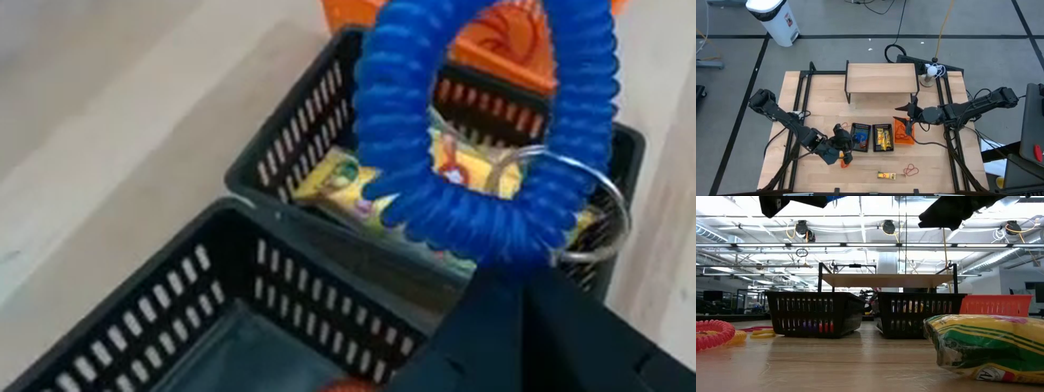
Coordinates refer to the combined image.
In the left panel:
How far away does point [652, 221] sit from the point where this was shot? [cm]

33.7 cm

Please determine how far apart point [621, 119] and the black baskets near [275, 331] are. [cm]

22.7 cm

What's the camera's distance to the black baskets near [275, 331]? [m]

0.299 m

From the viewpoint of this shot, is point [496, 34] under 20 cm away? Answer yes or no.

No

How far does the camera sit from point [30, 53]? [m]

0.390 m

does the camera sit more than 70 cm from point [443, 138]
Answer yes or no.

No

